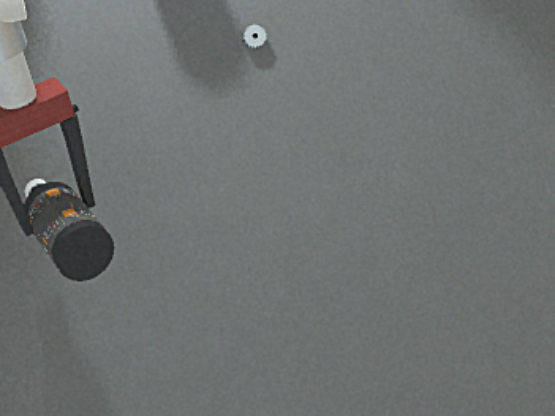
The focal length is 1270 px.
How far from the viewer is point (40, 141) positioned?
160.1cm

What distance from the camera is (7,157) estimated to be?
1595mm

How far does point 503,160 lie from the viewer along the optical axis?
1.680m

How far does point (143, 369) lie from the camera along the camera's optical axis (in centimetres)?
161.2

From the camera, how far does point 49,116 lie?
1.373 metres

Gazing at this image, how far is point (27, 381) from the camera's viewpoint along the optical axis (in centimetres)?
159.2

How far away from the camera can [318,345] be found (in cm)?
164.2

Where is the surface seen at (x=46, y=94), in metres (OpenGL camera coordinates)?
(-0.251, 0.124, -1.373)

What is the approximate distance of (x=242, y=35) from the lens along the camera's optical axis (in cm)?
163.3

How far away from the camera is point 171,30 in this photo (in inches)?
64.07
